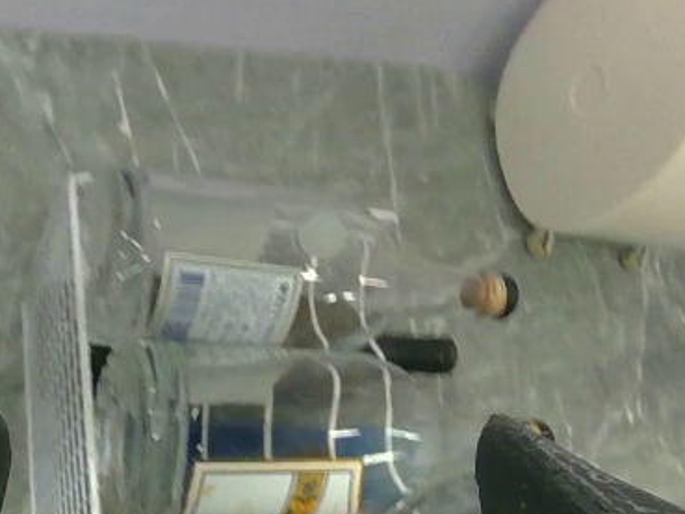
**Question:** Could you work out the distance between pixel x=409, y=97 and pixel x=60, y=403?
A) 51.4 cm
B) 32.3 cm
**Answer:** A)

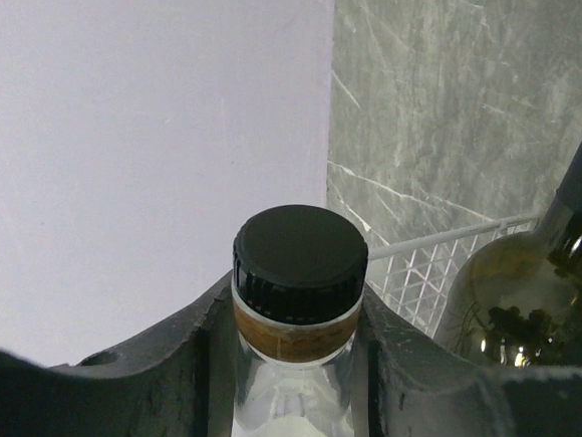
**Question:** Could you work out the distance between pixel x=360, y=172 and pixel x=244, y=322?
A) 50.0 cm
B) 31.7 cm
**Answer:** B)

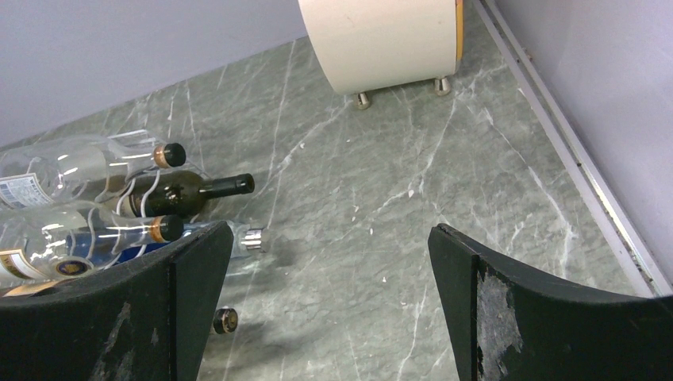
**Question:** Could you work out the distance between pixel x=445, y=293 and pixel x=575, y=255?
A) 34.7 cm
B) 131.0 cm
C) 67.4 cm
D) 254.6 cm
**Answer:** A)

